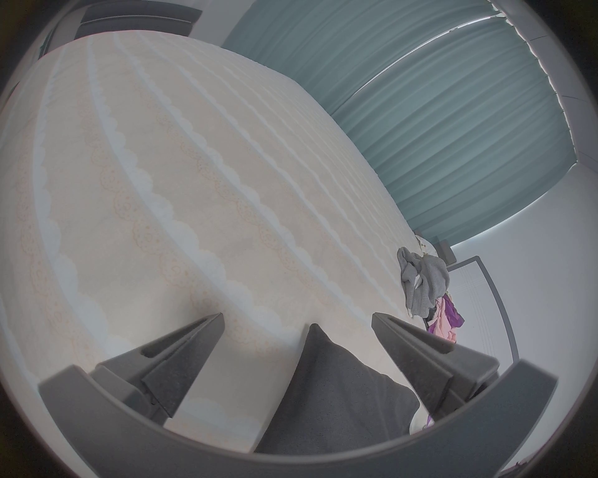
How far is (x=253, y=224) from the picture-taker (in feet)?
0.469

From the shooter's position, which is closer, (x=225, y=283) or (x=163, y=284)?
(x=163, y=284)

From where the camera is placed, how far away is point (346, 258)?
22.5 cm

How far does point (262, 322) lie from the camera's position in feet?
0.363

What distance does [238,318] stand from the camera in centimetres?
10.1

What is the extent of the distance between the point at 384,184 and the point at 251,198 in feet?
4.858

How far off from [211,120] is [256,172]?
0.096m

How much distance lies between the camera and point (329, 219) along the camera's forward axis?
23.9 cm

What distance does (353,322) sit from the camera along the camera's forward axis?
0.179 metres

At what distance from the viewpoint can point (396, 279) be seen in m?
0.347

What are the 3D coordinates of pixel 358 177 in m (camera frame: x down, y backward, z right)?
(-0.211, -0.508, 0.202)

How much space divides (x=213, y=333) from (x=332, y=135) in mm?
709

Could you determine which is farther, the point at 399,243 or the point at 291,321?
the point at 399,243

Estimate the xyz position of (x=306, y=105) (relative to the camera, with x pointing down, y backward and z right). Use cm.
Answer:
(-56.6, -56.2, 3.3)

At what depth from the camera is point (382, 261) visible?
0.324 meters

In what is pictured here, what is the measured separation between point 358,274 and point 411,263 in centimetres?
33.6

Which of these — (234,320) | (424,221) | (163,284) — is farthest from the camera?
(424,221)

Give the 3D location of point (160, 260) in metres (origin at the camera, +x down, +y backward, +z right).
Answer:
(0.013, -0.082, -0.086)

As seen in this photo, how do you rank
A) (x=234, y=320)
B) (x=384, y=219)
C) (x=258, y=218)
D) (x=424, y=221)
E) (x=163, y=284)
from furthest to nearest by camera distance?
(x=424, y=221) > (x=384, y=219) > (x=258, y=218) > (x=234, y=320) > (x=163, y=284)

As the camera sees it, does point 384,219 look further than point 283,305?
Yes

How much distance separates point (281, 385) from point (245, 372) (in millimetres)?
33

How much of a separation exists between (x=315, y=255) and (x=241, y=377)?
0.135 metres

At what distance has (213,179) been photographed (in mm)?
132
